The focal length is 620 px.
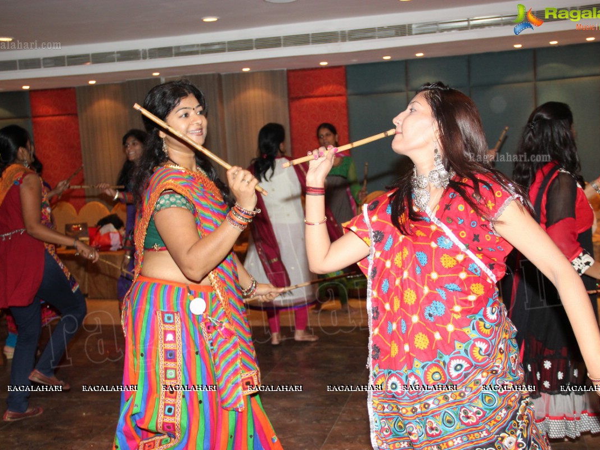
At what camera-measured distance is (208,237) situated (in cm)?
183

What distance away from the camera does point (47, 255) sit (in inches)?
141

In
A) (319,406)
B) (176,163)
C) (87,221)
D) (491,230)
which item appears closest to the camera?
(491,230)

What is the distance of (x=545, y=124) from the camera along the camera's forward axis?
2605 millimetres

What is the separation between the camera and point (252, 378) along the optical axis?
2005mm

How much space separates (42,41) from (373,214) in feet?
19.4

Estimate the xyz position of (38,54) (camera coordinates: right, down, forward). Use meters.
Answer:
(-2.88, -1.87, 6.90)

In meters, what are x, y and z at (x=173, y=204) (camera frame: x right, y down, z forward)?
(-0.39, -0.06, 1.90)

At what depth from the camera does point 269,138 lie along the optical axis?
440 centimetres

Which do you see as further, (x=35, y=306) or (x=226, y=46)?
(x=226, y=46)

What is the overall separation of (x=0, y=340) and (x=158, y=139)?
3884 millimetres

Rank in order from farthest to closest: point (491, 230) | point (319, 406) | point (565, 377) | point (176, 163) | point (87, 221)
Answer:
point (87, 221) > point (319, 406) > point (565, 377) > point (176, 163) > point (491, 230)

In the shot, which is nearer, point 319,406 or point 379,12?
point 319,406

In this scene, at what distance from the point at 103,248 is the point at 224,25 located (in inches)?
99.6

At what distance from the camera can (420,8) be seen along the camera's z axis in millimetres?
5729

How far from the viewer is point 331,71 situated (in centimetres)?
757

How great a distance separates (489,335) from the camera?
4.98 ft

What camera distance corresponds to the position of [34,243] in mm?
3554

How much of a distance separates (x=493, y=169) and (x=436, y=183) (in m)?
0.15

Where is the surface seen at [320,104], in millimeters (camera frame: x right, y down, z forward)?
(250, -1486, 7661)

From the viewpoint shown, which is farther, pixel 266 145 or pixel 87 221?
pixel 87 221

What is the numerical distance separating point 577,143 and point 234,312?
5757 millimetres

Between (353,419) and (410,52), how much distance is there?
4.56 meters
